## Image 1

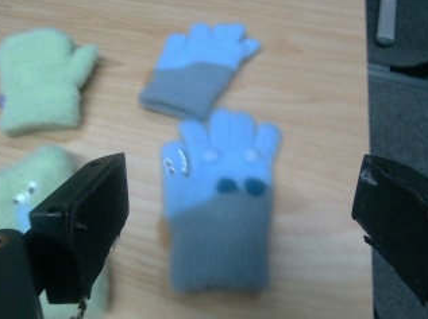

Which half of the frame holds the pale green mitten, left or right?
left
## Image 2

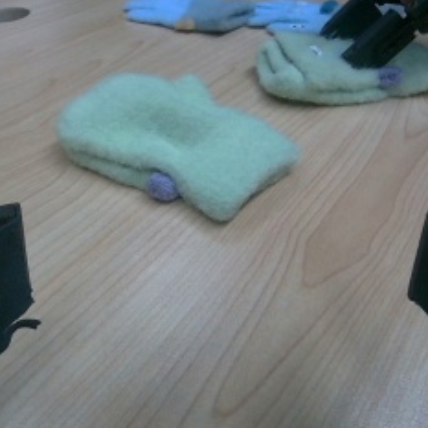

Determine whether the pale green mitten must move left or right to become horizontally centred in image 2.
right
